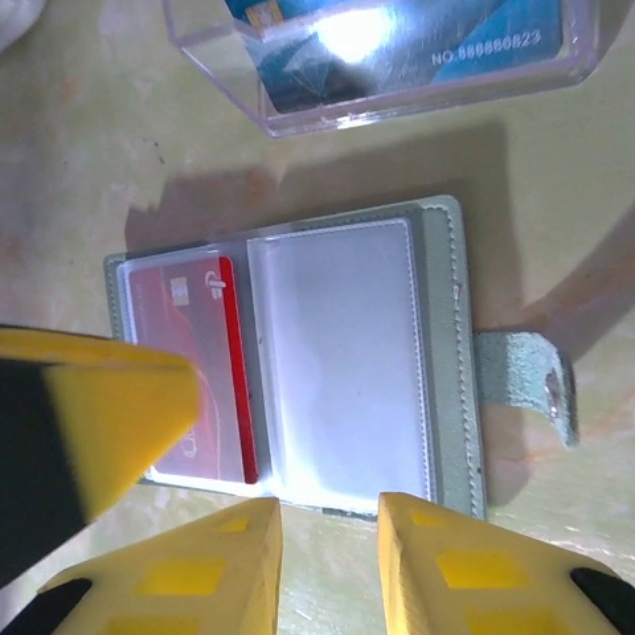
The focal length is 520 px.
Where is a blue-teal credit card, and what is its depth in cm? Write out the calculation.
Position in the image: (320, 52)
Edge pixels: (252, 56), (556, 56)
Apparent size = 556 − 252 = 304 px
Actual size ≈ 8.5 cm
Depth = focal length × actual size ÷ apparent size = 520 × 8.5 ÷ 304 = 14.5 cm
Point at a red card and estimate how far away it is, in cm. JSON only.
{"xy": [185, 314], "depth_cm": 19.9}
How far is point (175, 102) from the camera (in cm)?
20.6
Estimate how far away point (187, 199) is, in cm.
20.8
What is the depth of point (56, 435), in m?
0.107
